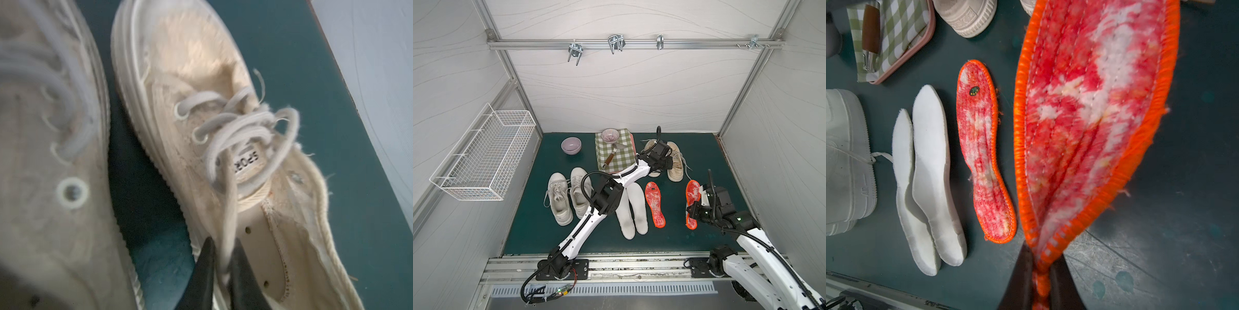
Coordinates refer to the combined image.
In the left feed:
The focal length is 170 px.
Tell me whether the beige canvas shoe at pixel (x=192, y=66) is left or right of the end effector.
left
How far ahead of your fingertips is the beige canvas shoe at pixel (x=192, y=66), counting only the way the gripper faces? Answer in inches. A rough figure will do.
3 inches
